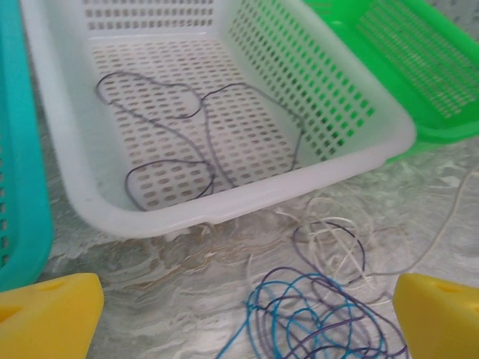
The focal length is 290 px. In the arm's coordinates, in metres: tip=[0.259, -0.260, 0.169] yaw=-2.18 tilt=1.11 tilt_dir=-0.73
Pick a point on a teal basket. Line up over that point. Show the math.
Teal basket: pixel (25, 218)
Spot straight below the gripper: (195, 350)
Offset right in the picture ≈ -0.093 m
Offset up in the picture ≈ 0.037 m
Picture right, in the arm's axes = (cos(yaw), sin(yaw)) = (cos(-2.18), sin(-2.18)) = (-0.572, -0.820)
Picture up, in the arm's axes = (-sin(yaw), cos(yaw)) = (0.820, -0.572)
Move = offset right · picture right + offset up · picture up = -0.093 · (-0.572, -0.820) + 0.037 · (0.820, -0.572) = (0.084, 0.055) m
New position = tip + move = (0.259, -0.260) + (0.084, 0.055) = (0.343, -0.205) m
Length of the move = √(0.084² + 0.055²) = 0.100 m
Lined up already (within 0.02 m)? 0.100 ≥ 0.02, so no
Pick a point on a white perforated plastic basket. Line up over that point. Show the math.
White perforated plastic basket: pixel (272, 45)
Spot straight below the gripper: (195, 350)
Offset right in the picture ≈ 0.052 m
Offset up in the picture ≈ 0.318 m
Picture right, in the arm's axes = (cos(yaw), sin(yaw)) = (cos(-2.18), sin(-2.18)) = (-0.572, -0.820)
Picture up, in the arm's axes = (-sin(yaw), cos(yaw)) = (0.820, -0.572)
Move = offset right · picture right + offset up · picture up = 0.052 · (-0.572, -0.820) + 0.318 · (0.820, -0.572) = (0.231, -0.225) m
New position = tip + move = (0.259, -0.260) + (0.231, -0.225) = (0.490, -0.485) m
Length of the move = √(0.231² + (-0.225)²) = 0.322 m
Lined up already (within 0.02 m)? 0.322 ≥ 0.02, so no
